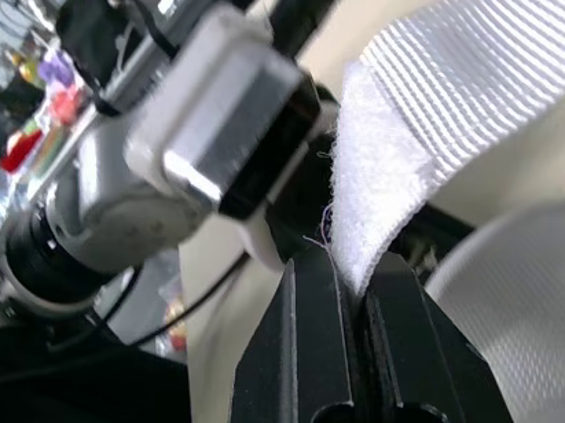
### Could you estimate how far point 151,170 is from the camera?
approximately 0.134 meters

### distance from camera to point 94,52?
approximately 1.219 meters

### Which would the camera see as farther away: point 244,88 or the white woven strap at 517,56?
point 244,88

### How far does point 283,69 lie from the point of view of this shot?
approximately 0.128 meters

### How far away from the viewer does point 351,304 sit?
approximately 0.076 meters

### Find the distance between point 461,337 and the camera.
approximately 0.067 meters

